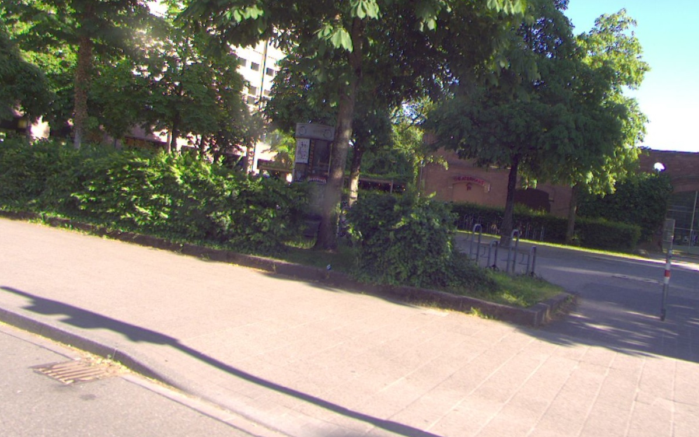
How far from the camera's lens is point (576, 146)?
17.5 m

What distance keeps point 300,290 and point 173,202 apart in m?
3.81

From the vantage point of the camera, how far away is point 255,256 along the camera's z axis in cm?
959

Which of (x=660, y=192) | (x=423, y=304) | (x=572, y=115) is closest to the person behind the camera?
(x=423, y=304)

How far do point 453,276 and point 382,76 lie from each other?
21.9 ft

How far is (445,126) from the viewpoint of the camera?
18.6 metres

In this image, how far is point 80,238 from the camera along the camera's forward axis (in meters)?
10.9

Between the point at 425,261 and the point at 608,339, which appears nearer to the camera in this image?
the point at 608,339

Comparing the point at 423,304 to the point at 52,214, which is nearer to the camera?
the point at 423,304

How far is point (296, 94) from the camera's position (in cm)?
2521

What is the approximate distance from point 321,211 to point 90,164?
15.7 ft

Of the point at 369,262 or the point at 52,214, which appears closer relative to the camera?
the point at 369,262

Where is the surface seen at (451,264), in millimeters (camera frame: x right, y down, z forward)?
(1589, 678, 8801)

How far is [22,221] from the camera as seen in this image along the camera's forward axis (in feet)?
41.2

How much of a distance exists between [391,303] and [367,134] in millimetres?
15676

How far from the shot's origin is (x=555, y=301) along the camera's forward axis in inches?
326

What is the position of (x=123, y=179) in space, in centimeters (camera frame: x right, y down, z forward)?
(-438, -72, 1158)

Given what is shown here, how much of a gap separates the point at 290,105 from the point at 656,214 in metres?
25.1

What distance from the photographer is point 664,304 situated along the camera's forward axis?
31.7 ft

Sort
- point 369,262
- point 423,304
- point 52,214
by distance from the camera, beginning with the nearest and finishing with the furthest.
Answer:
point 423,304
point 369,262
point 52,214

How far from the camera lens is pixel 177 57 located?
29428 millimetres

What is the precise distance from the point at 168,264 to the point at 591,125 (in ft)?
45.9

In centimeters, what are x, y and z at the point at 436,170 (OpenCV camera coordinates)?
(655, -345, 4270)
